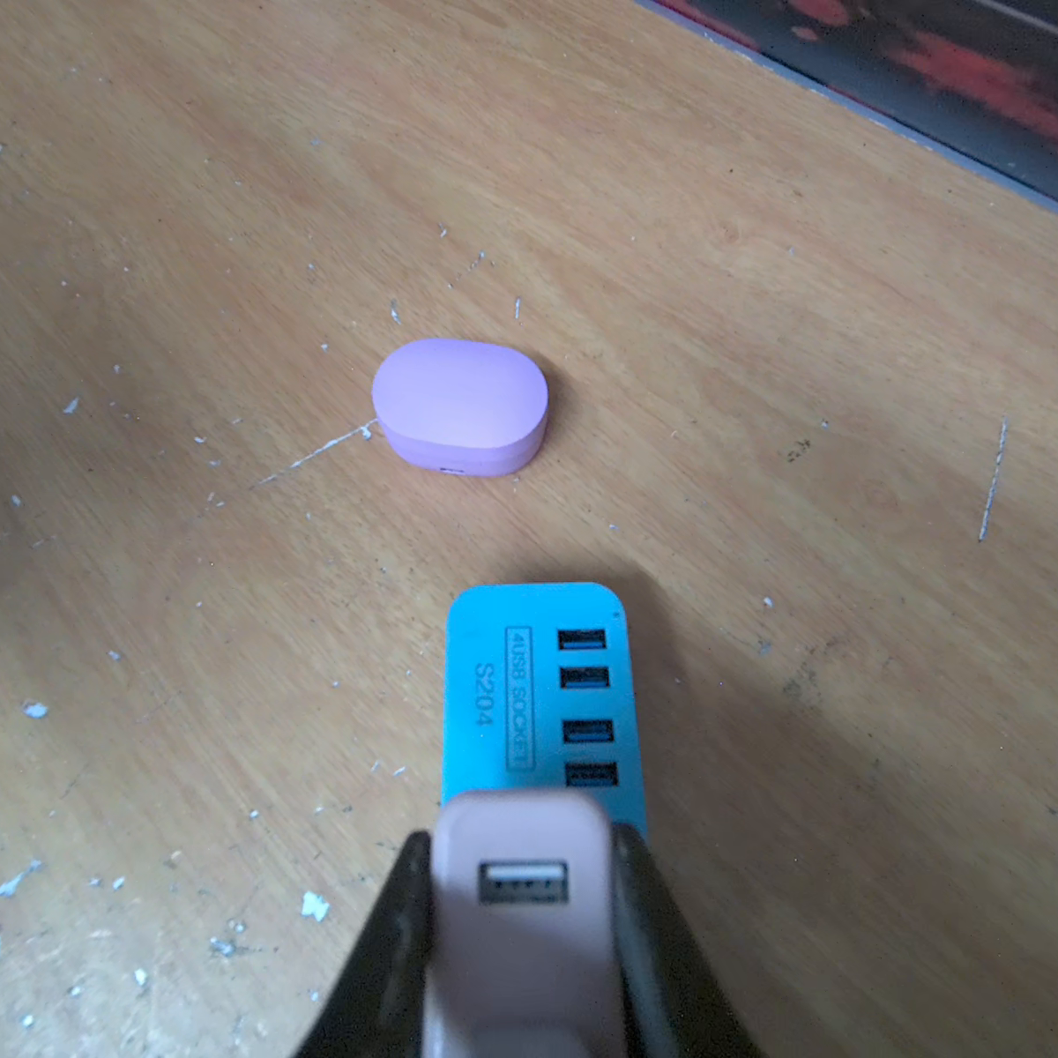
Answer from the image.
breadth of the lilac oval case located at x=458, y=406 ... 0.059 m
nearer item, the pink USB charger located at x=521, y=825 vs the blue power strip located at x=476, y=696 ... The pink USB charger
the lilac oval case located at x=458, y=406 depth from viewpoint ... 0.198 m
